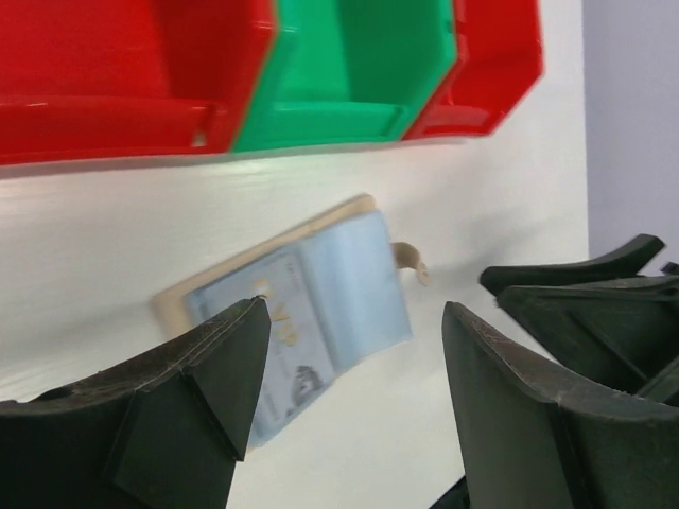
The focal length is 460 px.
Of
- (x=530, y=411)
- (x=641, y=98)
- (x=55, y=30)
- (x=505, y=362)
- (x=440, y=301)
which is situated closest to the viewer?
(x=530, y=411)

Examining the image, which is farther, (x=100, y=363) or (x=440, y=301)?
(x=440, y=301)

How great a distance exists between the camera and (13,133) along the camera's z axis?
0.503 feet

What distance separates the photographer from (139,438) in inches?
2.78

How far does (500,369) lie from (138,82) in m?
0.204

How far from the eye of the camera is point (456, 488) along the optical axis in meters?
0.411

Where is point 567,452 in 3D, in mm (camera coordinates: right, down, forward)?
(28, 24, 54)

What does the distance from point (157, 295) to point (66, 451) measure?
178mm

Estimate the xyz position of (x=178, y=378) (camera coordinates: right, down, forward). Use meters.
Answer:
(-0.029, 0.022, 0.085)

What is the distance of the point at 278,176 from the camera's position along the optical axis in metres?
0.269

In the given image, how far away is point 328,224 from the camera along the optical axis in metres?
0.296

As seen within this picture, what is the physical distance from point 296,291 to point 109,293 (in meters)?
0.096

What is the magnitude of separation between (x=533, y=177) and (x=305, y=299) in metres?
0.341

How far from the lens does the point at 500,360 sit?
9.0 cm

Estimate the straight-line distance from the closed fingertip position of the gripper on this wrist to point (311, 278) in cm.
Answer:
13.1

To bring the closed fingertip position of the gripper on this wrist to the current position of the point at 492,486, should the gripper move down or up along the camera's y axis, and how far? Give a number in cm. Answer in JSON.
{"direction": "down", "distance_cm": 2.7}

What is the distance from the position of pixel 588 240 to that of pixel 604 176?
95 millimetres

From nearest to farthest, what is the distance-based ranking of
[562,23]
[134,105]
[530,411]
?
[530,411] → [134,105] → [562,23]

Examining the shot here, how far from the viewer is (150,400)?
0.074m

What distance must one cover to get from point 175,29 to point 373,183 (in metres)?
0.158

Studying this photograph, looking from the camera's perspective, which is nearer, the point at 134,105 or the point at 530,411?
the point at 530,411

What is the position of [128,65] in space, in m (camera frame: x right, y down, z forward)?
(-0.094, -0.085, 0.212)

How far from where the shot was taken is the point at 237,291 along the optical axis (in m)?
0.244

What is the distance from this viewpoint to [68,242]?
0.199m

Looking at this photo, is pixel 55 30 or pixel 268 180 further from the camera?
pixel 268 180

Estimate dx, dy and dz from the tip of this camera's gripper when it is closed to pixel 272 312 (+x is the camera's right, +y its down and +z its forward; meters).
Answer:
(-0.041, 0.014, 0.106)

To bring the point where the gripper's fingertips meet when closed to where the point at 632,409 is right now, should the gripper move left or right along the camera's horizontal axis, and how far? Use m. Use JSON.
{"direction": "right", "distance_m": 0.033}
